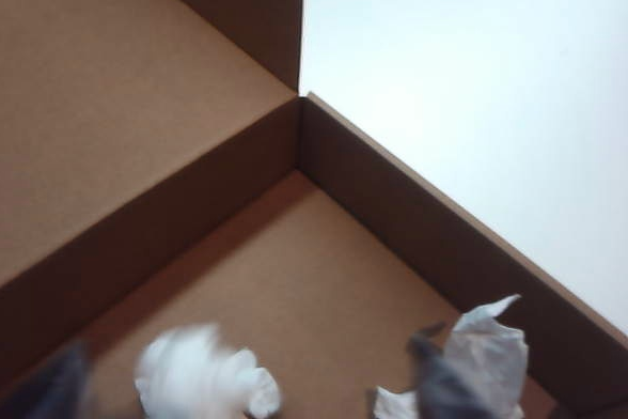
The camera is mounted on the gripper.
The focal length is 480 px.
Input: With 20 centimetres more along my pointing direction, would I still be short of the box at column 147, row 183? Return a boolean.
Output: False
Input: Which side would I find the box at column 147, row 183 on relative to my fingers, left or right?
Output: Left.
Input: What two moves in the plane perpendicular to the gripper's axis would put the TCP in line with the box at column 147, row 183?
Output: Left: 5.4 centimetres; down: 2.7 centimetres.
